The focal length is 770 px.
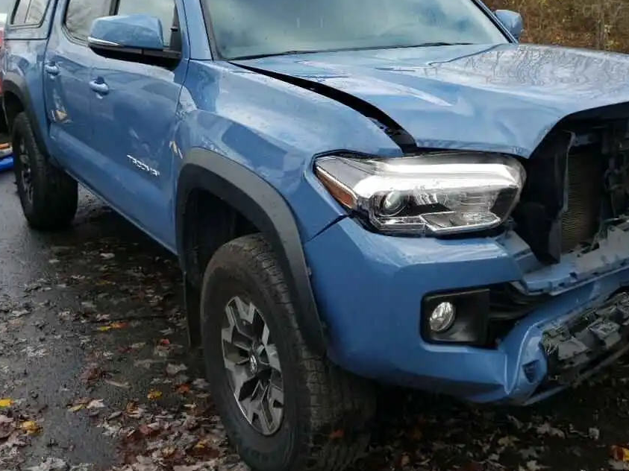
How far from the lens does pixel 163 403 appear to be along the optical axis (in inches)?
134

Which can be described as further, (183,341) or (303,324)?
(183,341)

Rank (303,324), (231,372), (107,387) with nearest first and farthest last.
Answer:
1. (303,324)
2. (231,372)
3. (107,387)

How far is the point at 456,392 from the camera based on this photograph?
2.28 m

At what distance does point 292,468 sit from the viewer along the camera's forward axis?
8.48 ft

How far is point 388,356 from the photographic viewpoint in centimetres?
222

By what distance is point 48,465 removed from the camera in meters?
2.98

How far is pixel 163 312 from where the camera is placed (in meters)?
4.34

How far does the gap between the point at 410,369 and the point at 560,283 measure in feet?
1.70

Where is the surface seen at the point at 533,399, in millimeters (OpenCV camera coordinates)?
(651, 485, 2269)

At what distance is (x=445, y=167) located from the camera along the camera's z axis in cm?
221

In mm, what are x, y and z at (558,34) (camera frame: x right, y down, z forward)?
(4822, -3973, 14693)

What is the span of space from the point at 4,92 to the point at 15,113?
194mm

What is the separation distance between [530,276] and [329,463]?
0.91 meters

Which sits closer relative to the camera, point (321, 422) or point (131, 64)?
point (321, 422)

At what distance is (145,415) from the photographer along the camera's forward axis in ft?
10.8

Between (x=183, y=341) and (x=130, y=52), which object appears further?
(x=183, y=341)

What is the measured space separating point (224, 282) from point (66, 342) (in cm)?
161

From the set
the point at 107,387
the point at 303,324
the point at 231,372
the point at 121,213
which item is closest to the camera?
the point at 303,324

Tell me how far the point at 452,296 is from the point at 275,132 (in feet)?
2.65

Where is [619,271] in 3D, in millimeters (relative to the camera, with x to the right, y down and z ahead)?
(999, 120, 2462)

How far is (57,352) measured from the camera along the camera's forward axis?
3884 mm

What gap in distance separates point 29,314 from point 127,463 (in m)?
1.68
